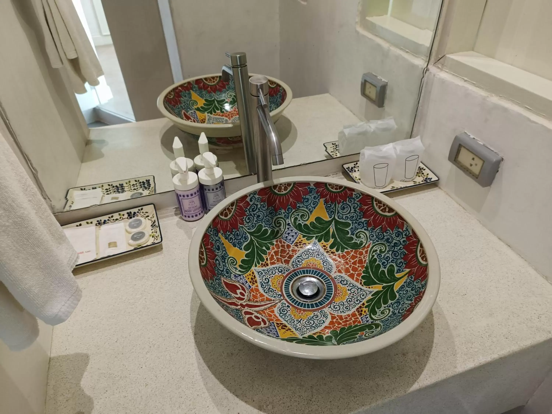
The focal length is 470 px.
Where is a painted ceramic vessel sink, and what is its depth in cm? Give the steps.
Location: (315, 267)
Edge pixels: (189, 254), (439, 282)
Span in pixels = √((439 − 189)² + (282 − 254)²) = 252 px
Physical span ≈ 41.5 cm
Distance = focal length × physical span ÷ span in pixels = 470 × 41.5 ÷ 252 = 77.4 cm
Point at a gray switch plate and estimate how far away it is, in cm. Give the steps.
Location: (474, 159)
Edge pixels: (454, 140), (494, 176)
Span in pixels = √((494 − 454)² + (176 − 140)²) = 54 px
Physical span ≈ 9.9 cm
Distance = focal length × physical span ÷ span in pixels = 470 × 9.9 ÷ 54 = 86.2 cm
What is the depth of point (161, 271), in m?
0.81
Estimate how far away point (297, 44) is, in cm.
95.0
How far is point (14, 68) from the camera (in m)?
0.74
